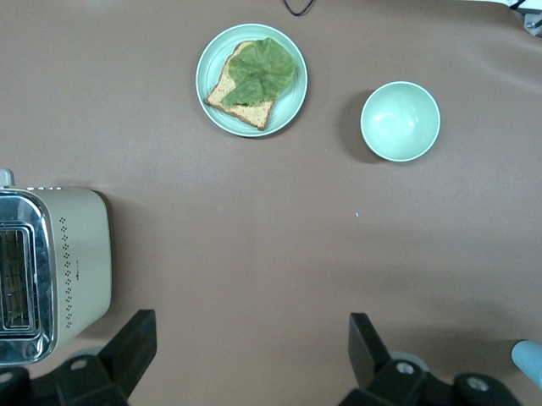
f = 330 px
How much distance separates the camera from the pale-green bowl at column 400, row 114 (centimetres)? 59.4
The pale-green bowl at column 400, row 114 — how wide is it in reality (centimetres)? 13.4
